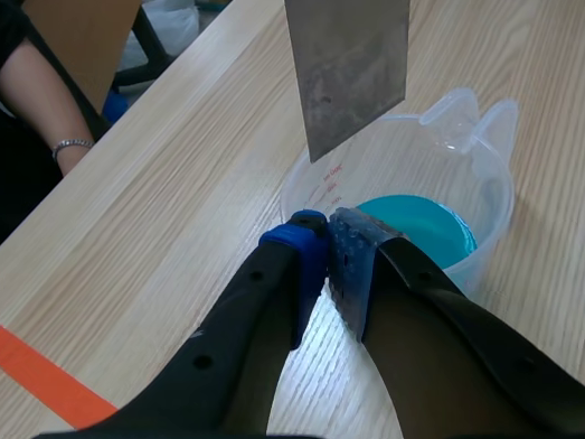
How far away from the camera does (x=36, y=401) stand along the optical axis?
0.266 metres

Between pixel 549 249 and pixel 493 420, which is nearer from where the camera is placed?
pixel 493 420

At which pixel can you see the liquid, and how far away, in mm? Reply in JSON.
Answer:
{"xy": [418, 227], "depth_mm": 247}

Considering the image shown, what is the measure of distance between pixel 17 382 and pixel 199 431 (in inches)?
11.28

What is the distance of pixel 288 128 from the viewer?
1.163ft

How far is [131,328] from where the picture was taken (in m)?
0.280

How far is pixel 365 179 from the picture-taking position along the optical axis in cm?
23.9

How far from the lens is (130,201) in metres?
0.350

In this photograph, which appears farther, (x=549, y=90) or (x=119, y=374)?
(x=549, y=90)

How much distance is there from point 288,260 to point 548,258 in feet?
0.661

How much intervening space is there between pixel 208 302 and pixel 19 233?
19.7cm

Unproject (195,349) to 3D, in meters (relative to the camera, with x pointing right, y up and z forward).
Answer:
(-0.015, -0.020, 0.067)

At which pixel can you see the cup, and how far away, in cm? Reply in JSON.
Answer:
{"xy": [491, 157], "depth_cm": 18.0}

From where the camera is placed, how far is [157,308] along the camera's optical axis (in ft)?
0.932

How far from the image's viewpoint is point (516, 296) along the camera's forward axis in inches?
9.13

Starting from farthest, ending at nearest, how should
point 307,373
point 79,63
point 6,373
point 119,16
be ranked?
point 119,16, point 79,63, point 6,373, point 307,373

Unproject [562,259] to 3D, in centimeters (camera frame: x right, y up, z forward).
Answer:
(14.6, -2.2, 23.7)

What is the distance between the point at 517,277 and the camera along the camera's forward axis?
23.8 cm

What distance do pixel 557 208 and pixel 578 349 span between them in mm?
85
